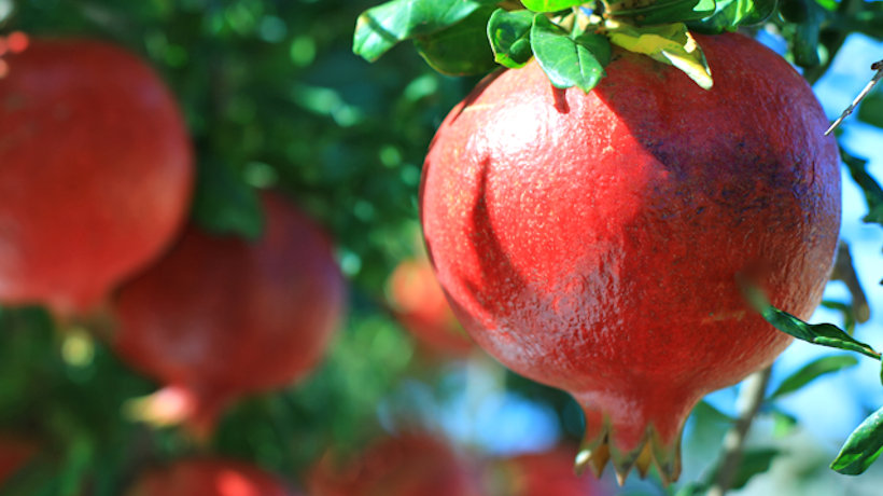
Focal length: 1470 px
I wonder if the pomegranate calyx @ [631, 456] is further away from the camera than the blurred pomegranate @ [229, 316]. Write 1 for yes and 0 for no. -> 0
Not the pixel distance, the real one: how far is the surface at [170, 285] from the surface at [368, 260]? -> roughly 10.2 centimetres
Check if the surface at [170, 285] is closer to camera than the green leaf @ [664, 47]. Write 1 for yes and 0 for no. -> 0
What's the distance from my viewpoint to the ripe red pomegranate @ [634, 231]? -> roughly 29.7 centimetres
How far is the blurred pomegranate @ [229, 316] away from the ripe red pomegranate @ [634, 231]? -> roughly 29.7 centimetres
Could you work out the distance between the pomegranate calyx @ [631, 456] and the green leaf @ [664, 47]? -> roughly 9.0 centimetres
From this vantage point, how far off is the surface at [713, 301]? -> roughly 30.1 centimetres
